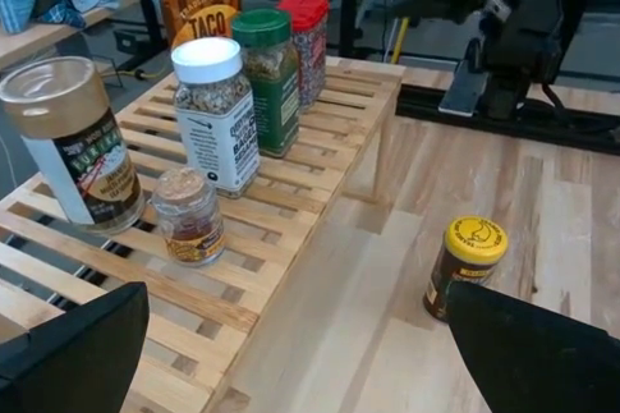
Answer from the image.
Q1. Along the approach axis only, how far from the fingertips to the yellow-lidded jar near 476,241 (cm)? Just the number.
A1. 23.5

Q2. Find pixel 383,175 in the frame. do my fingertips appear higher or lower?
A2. Lower

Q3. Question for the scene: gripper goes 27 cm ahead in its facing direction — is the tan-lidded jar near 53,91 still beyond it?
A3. No

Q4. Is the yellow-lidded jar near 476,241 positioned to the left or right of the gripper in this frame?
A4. right

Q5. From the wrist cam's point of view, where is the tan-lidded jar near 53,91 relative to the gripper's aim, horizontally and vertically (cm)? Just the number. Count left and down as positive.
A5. [+12.5, -5.2]

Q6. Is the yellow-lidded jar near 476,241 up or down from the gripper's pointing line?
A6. down

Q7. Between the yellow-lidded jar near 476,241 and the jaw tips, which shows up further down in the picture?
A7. The jaw tips

